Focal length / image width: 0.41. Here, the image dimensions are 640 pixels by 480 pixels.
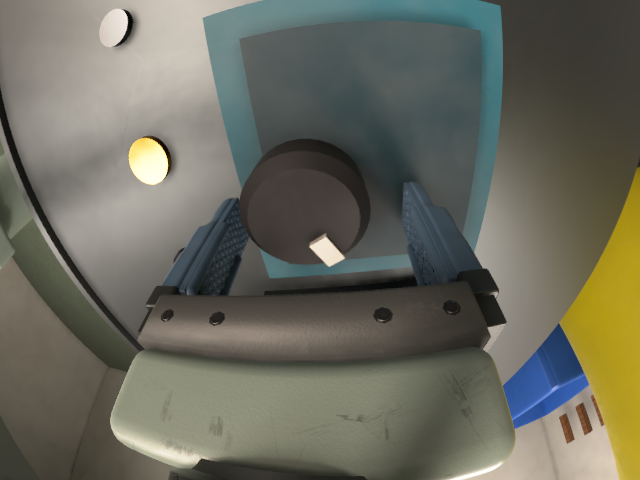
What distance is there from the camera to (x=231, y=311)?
0.07 metres

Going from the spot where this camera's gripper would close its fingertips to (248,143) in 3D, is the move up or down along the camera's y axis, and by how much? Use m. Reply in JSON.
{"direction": "up", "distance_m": 0.036}

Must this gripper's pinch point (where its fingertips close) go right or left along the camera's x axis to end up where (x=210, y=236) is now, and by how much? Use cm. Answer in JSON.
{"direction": "left", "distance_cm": 5.3}

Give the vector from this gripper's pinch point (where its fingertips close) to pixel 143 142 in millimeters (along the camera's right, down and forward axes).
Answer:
(-177, -79, 56)

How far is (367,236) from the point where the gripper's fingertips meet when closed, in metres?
0.03

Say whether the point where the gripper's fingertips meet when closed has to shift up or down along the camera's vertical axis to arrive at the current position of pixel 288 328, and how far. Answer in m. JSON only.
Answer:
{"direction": "down", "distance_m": 0.039}

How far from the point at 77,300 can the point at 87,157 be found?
2815mm

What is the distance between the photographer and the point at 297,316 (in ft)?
0.21

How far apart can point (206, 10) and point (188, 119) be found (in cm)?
10.4

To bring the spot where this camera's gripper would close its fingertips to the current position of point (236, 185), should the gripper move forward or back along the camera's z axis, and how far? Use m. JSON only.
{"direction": "forward", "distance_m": 0.096}

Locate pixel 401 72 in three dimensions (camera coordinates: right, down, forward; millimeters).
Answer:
(39, -80, 104)

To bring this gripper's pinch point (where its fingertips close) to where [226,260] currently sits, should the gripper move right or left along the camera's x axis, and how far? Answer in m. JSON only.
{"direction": "left", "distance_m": 0.048}

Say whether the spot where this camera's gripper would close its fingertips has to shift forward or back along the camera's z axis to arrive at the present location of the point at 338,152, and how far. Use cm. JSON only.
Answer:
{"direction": "back", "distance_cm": 3.0}

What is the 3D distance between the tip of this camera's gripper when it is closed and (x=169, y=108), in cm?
18.3

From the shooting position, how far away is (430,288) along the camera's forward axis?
65 mm

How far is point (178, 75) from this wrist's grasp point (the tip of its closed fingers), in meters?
0.18

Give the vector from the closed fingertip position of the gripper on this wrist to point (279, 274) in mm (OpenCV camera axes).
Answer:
(-31, 44, 43)

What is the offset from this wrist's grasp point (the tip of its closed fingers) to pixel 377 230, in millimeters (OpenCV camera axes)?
(35, 12, 7)

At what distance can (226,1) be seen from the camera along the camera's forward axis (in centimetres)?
14.3

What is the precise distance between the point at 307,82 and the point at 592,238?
0.50 metres
